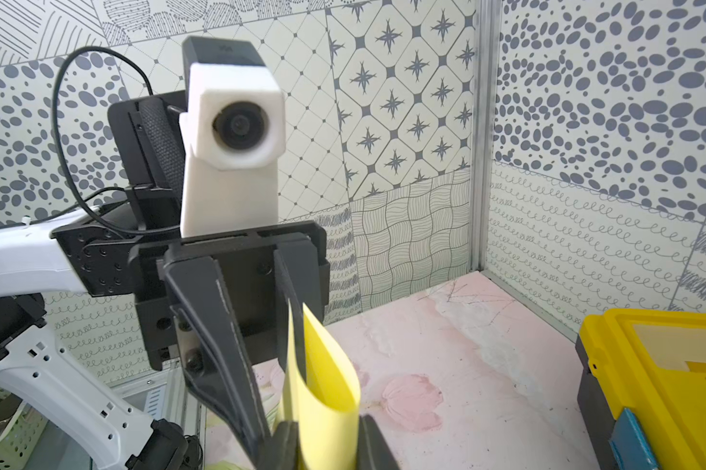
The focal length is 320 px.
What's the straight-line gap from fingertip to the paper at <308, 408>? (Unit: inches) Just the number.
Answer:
1.0
